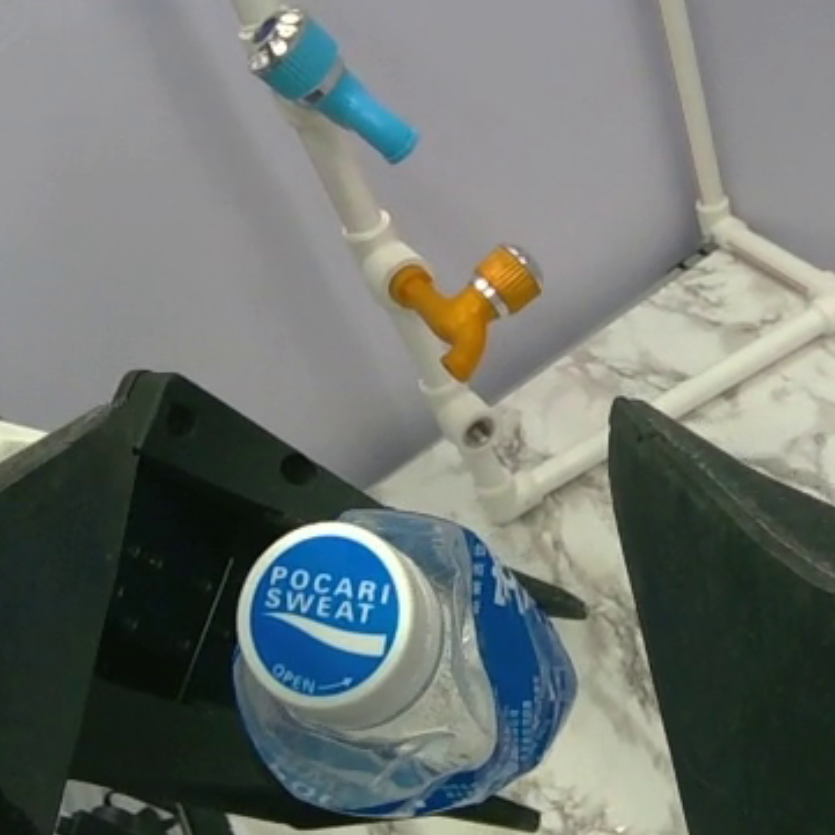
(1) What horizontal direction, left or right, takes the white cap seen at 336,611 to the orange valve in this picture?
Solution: Right.
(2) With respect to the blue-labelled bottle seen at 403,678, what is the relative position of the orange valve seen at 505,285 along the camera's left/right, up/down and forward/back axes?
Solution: 6.0 cm right / 7.0 cm up / 39.2 cm forward.
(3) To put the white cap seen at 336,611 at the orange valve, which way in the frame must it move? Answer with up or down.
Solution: Up.
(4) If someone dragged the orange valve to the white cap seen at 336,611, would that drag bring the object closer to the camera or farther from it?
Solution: Closer.
